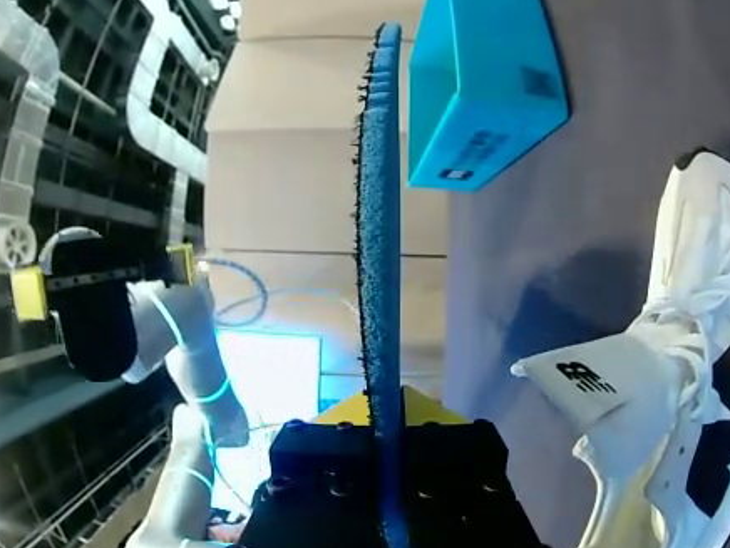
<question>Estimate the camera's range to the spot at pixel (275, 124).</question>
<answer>Its depth is about 1697 mm.</answer>
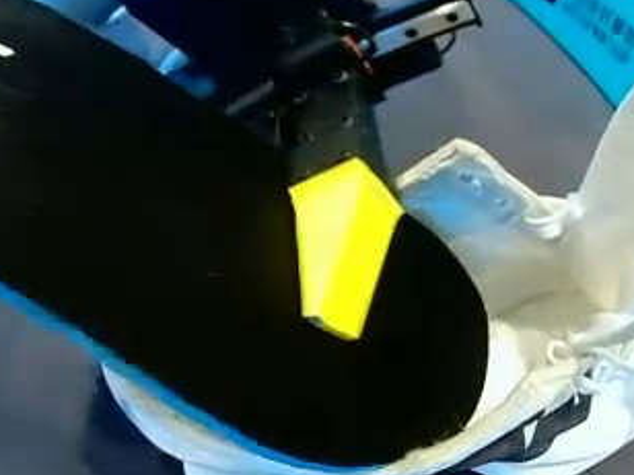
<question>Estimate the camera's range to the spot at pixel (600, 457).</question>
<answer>Its depth is about 144 mm.</answer>
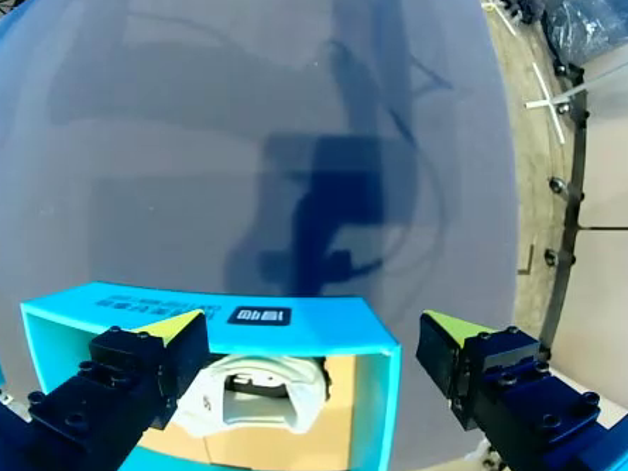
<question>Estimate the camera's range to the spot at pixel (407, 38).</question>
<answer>Its depth is about 332 mm.</answer>
